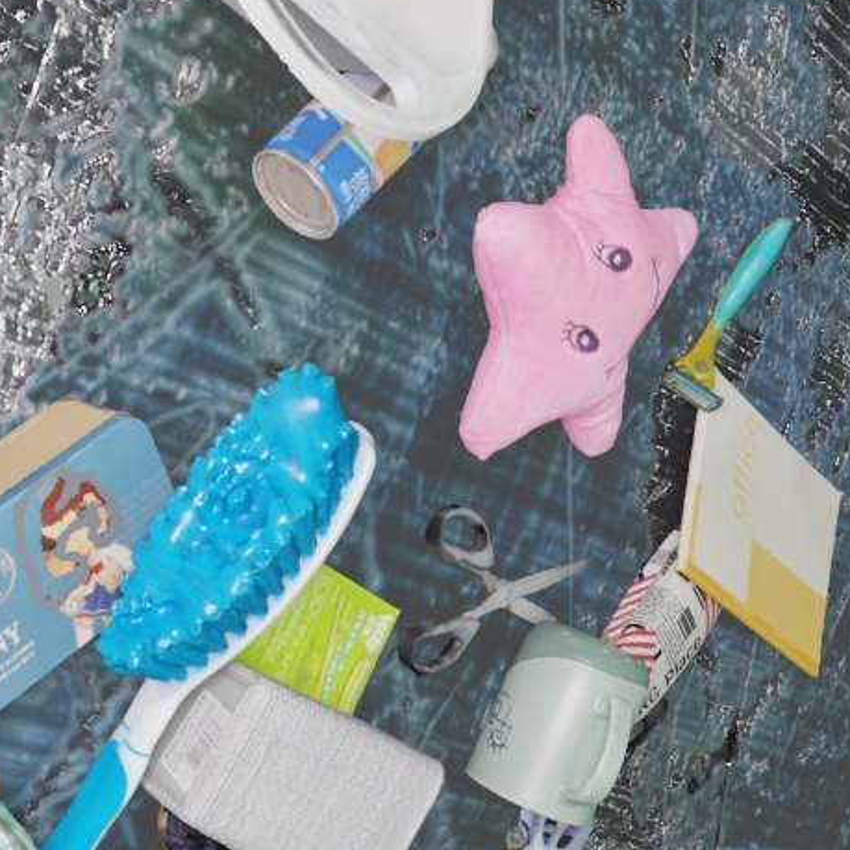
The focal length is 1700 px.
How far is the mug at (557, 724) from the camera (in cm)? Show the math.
Edges: (596, 638), (522, 808)
True size: about 11.2 cm
Size in pixels = sqrt((596 - 522)^2 + (808 - 638)^2) = 185 px
Depth = focal length * true size / size in pixels = 1700 * 11.2 / 185 = 102.9 cm
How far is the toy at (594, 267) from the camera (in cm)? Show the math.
Edges: (609, 130), (476, 458)
True size: about 19.7 cm
Size in pixels = sqrt((609 - 476)^2 + (458 - 130)^2) = 354 px
Depth = focal length * true size / size in pixels = 1700 * 19.7 / 354 = 94.6 cm
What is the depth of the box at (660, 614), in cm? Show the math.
Edges: (680, 531), (641, 720)
True size: about 12.7 cm
Size in pixels = sqrt((680 - 641)^2 + (720 - 531)^2) = 193 px
Depth = focal length * true size / size in pixels = 1700 * 12.7 / 193 = 111.9 cm
